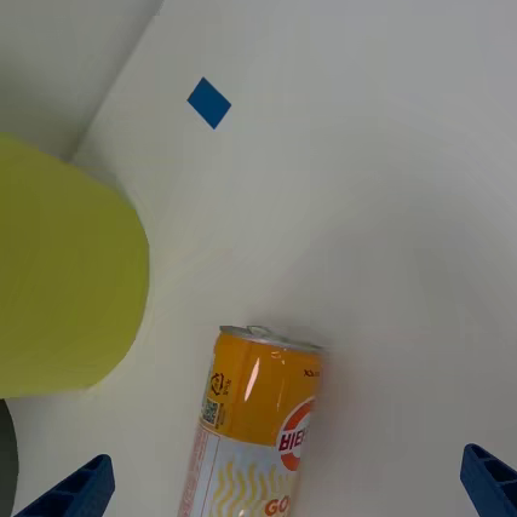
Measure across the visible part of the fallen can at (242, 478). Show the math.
Actual size ≈ 5.0 cm
Opposite edges: (189, 466), (294, 490)
Size in pixels = sqrt((294 - 189)^2 + (490 - 466)^2) = 108 px
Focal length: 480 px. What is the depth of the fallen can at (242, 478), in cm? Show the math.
Depth = focal length * actual size / size in pixels = 480 * 5.0 / 108 = 22.2 cm
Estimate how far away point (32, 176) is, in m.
0.260
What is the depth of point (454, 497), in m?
0.204
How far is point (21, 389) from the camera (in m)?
0.294
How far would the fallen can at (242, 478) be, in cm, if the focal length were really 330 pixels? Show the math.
Depth = focal length * actual size / size in pixels = 330 * 5.0 / 108 = 15.3 cm
